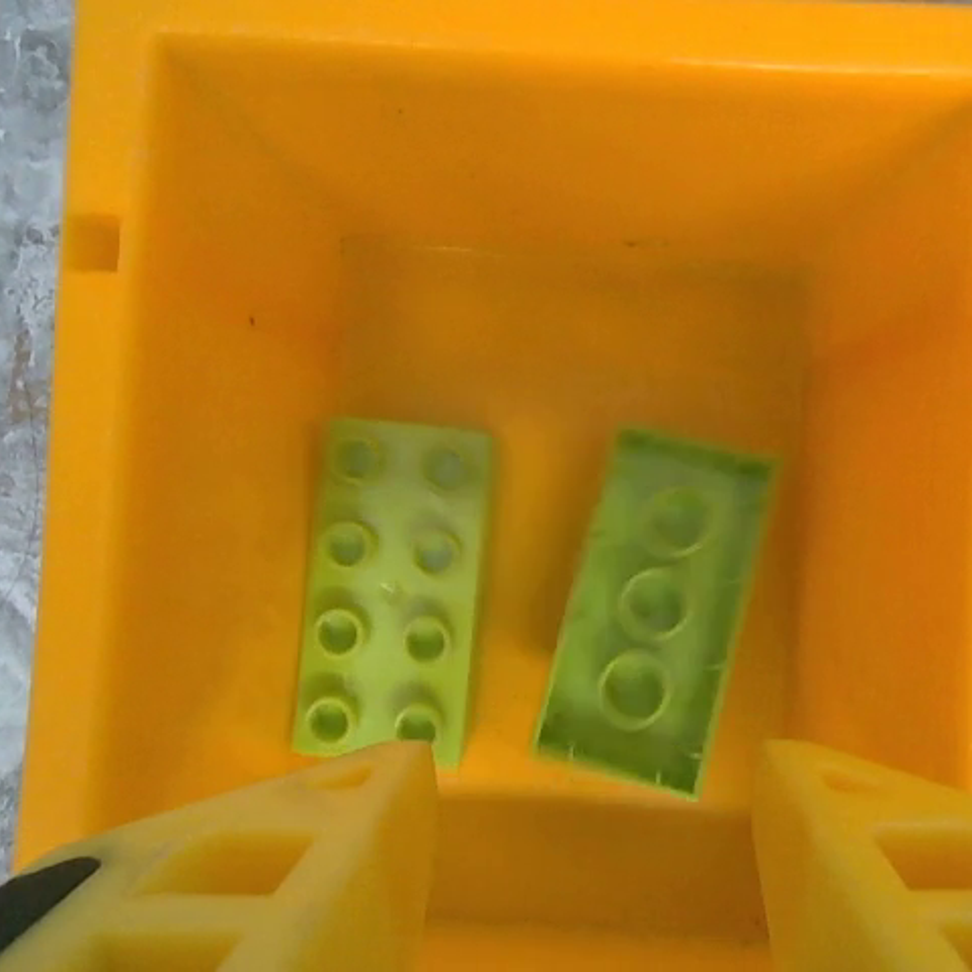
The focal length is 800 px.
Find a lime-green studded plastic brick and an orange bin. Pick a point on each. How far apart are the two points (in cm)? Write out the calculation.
Lime-green studded plastic brick: at (399, 535), depth ≈ 14.8 cm
Orange bin: at (756, 227), depth ≈ 14.0 cm
Offset in the image plane ≈ 8.5 cm
Depth offset = 14.8 - 14.0 = 0.8 cm
Total distance = √(offset in the image plane² + depth offset²) = √(8.5² + 0.8²) = 8.5 cm
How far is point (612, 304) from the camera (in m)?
0.166
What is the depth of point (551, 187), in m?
0.129
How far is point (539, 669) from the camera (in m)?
0.167
